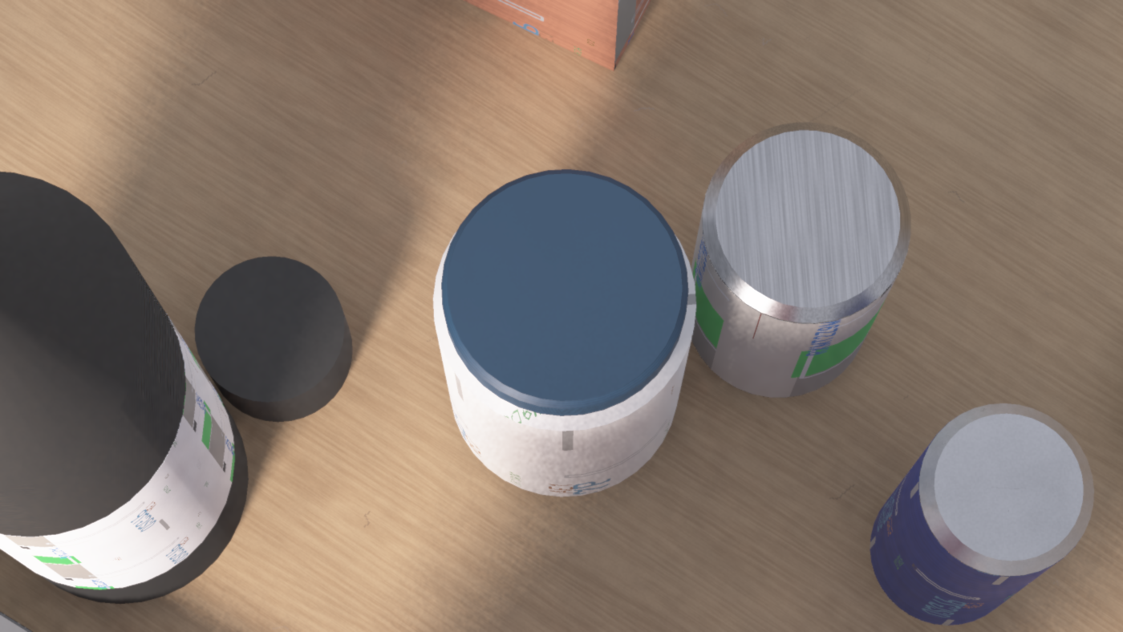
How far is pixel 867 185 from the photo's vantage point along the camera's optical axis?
0.799 metres

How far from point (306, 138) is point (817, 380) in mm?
208

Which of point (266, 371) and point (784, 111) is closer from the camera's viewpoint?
point (266, 371)

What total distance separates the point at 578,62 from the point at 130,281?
30.2cm

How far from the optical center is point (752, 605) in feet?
2.921

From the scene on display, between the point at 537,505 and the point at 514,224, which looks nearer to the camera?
the point at 514,224

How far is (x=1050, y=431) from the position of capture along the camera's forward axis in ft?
2.522

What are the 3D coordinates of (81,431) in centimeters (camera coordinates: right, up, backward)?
(-12.5, -3.0, -66.3)

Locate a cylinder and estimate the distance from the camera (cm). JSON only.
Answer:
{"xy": [273, 338], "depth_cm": 87.7}

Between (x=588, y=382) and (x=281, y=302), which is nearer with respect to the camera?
(x=588, y=382)

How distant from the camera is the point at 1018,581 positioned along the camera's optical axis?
2.555ft

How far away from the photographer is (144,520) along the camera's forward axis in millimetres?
773

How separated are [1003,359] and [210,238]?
290 mm

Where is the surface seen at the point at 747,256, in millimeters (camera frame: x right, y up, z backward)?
(58, 19, -794)

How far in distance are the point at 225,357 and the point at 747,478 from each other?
18.9 centimetres

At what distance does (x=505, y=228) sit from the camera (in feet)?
2.530

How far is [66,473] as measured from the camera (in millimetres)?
676

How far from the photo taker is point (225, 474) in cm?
84.4
